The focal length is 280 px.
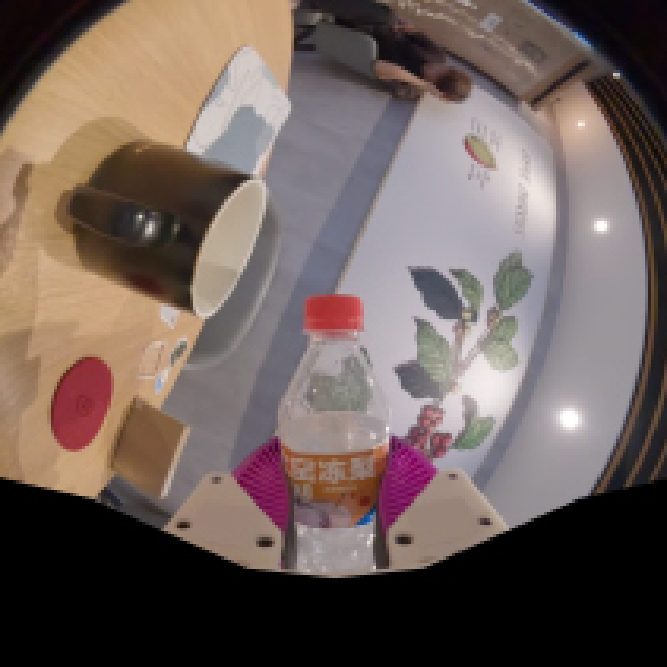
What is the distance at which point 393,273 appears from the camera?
1182mm

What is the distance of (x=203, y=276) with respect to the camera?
0.144 metres

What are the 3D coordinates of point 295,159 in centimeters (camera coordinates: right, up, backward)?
(-18.2, 82.2, -111.7)

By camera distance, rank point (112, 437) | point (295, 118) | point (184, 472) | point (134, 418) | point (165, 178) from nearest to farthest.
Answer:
point (165, 178), point (112, 437), point (134, 418), point (295, 118), point (184, 472)

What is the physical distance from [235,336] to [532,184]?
1944 mm

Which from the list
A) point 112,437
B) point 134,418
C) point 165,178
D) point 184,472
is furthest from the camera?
point 184,472

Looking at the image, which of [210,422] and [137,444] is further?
[210,422]

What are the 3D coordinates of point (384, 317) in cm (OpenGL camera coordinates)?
(22.1, 6.9, -119.5)

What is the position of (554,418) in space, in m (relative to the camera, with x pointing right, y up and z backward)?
(1.303, -0.514, -1.167)

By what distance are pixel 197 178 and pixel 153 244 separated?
0.121ft

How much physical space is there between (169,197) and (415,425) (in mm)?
1366

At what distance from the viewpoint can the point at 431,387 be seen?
125.6 cm

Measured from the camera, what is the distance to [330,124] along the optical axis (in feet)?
3.656

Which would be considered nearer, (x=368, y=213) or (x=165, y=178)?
(x=165, y=178)

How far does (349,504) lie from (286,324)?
1.100 metres

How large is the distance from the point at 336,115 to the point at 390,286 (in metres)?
0.965

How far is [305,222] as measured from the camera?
1.152 meters

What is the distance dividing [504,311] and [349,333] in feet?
4.806

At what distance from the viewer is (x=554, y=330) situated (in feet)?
4.438

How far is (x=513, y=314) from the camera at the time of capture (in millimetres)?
1284

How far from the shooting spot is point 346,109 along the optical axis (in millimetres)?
1112

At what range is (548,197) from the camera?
1.264 meters
